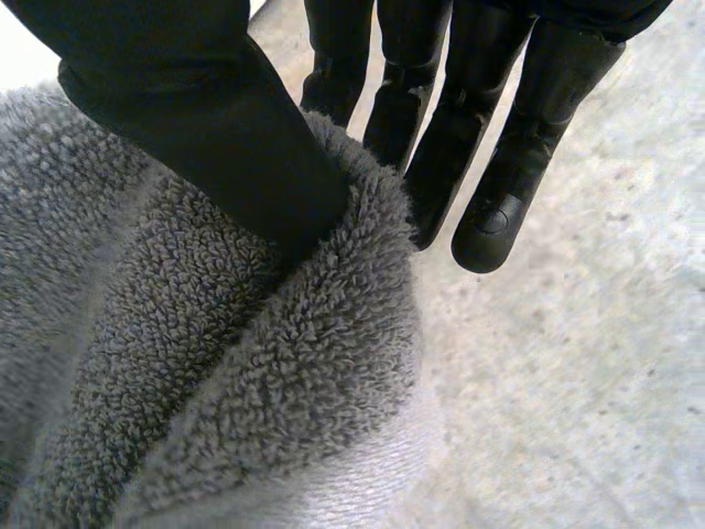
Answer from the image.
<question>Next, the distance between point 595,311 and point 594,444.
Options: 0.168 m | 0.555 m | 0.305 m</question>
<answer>0.168 m</answer>
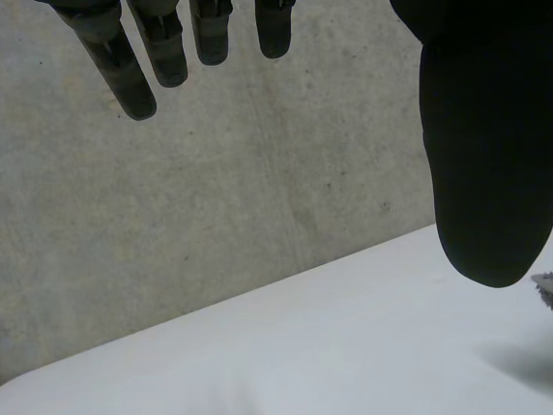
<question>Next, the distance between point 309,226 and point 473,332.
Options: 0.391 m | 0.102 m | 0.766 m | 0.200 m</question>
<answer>0.391 m</answer>
